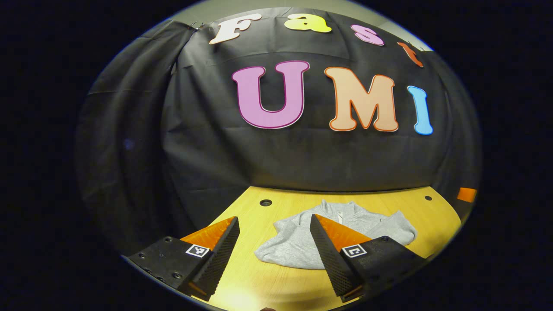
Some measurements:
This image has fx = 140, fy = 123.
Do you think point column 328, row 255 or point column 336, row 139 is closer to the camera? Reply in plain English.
Point column 328, row 255 is closest.
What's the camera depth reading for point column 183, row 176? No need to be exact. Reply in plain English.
It's about 54 cm away.
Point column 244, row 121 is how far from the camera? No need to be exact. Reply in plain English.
Point column 244, row 121 sits about 45 cm away.
